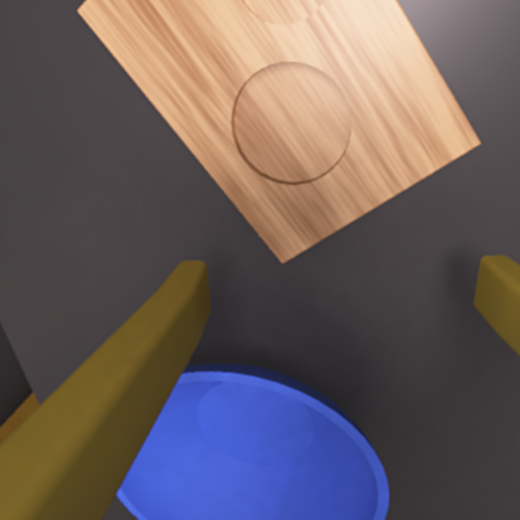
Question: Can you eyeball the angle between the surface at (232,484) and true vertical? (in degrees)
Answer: 52

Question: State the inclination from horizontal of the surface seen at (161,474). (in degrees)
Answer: 46

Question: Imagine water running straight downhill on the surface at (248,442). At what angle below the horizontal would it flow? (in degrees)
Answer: 0

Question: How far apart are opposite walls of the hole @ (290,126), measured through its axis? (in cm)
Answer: 4.1

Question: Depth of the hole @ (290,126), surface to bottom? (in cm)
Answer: 0.4

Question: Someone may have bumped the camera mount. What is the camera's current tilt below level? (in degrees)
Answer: 59

